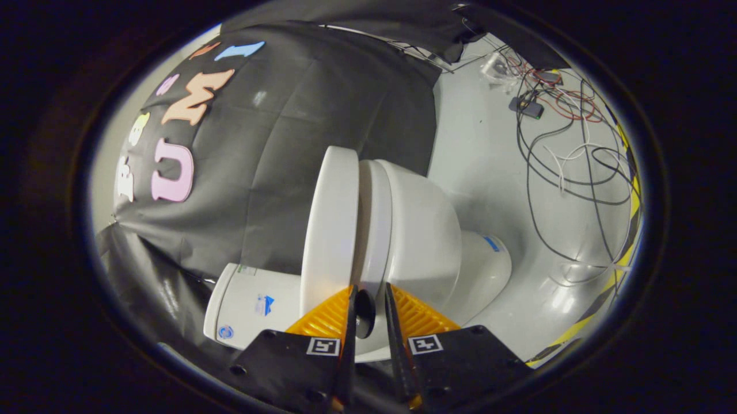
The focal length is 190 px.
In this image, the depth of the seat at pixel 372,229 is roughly 6in.
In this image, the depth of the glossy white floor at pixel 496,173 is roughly 17in.
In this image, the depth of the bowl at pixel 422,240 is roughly 6in.
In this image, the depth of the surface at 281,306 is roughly 14in.
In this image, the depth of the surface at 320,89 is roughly 20in.
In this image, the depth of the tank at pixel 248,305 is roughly 13in.
